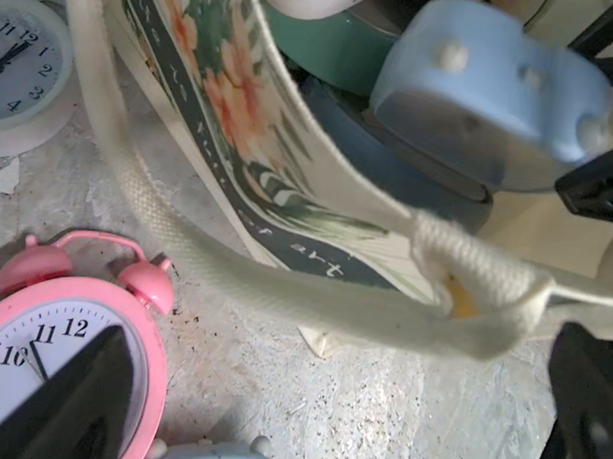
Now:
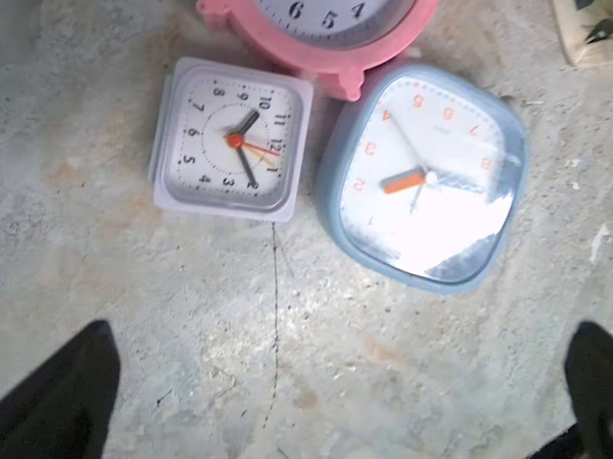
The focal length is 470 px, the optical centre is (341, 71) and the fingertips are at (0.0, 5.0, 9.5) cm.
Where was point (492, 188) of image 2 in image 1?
out of view
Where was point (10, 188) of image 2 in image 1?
out of view
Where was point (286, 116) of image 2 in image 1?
out of view
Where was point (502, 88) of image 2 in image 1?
[265, 412]
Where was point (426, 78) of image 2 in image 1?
out of view
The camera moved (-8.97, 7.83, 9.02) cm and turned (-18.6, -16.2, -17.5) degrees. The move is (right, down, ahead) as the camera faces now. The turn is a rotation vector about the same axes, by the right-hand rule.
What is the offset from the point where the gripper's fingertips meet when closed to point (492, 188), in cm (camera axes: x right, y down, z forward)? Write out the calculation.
Same point in image 1: out of view, so can't triangulate
Estimated depth ≈ 23.4 cm
Right of the camera ≈ 7.5 cm
Down from the camera ≈ 5.5 cm
From the fingertips = (right, down, depth) − fingertips = (7.5, 5.5, 23.4) − (0.0, 5.0, 9.5) = (7.5, 0.5, 13.9) cm
Would closing now pinch that exact spot? no
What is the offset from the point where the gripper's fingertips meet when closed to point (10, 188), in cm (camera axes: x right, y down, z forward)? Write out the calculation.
Same point in image 1: out of view, so can't triangulate
Estimated depth ≈ 20.9 cm
Right of the camera ≈ -14.8 cm
Down from the camera ≈ 4.9 cm
From the fingertips = (right, down, depth) − fingertips = (-14.8, 4.9, 20.9) − (0.0, 5.0, 9.5) = (-14.8, -0.1, 11.4) cm
Would closing now pinch that exact spot? no
